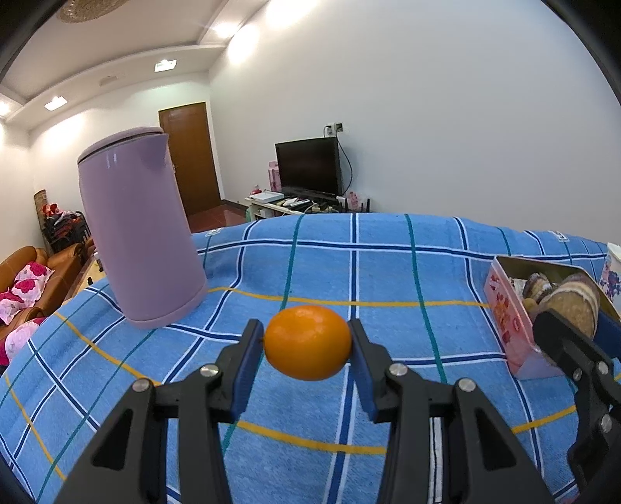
Pixel x=165, y=268 appears at a camera distance of 24.0 cm.
The estimated depth of pixel x=230, y=193 from the camera is 377.0 cm.
The actual distance between pixel x=408, y=204 and pixel x=396, y=406 is close to 152.9 cm.
The image puts pixel x=233, y=321 at a depth of 24.5 cm.
A string stretched from pixel x=490, y=143 to pixel x=253, y=206 would measure 215.3 cm.
